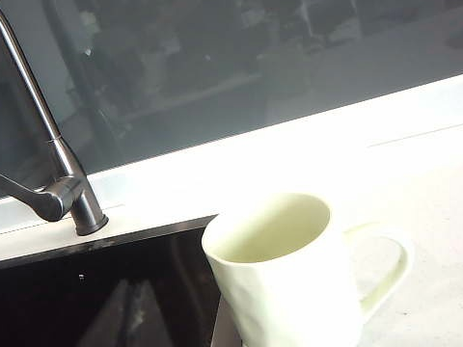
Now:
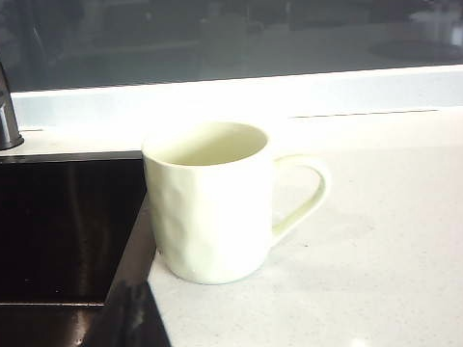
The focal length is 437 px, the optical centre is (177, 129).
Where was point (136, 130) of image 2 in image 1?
[211, 189]
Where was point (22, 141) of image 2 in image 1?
[107, 220]
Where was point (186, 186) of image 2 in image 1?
[252, 285]
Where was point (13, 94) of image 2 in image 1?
[90, 177]
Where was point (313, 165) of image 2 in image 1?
[388, 234]
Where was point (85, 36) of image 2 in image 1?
[144, 108]
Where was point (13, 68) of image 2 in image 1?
[87, 147]
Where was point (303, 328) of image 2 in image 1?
out of view
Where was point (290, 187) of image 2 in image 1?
[380, 237]
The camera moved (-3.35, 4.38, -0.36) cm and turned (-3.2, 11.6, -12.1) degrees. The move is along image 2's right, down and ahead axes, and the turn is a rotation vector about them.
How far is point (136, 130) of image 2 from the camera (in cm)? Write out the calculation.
Same point in image 1: (211, 189)
Lens distortion: small
Without the rotation = (211, 189) rotated by (3.2, -11.6, 12.1) degrees = (112, 161)
Disparity in y = 161 - 130 = 31 px
Pixels from centre = 161 - 129 = 32 px
Depth = (focal length * move down - pixels from centre * move ahead) / disparity = (437 * 4.38 - 32 * (-0.36)) / 31 = (1914.06 - (-11.52)) / 31 = 1925.58 / 31 = 62.1 cm
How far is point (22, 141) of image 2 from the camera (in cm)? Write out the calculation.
Same point in image 1: (107, 220)
Lens distortion: small
Without the rotation = (107, 220) rotated by (3.2, -11.6, 12.1) degrees = (-3, 172)
Disparity in y = 172 - 141 = 31 px
Pixels from centre = 172 - 129 = 43 px
Depth = (focal length * move down - pixels from centre * move ahead) / disparity = (437 * 4.38 - 43 * (-0.36)) / 31 = (1914.06 - (-15.48)) / 31 = 1929.54 / 31 = 62.2 cm
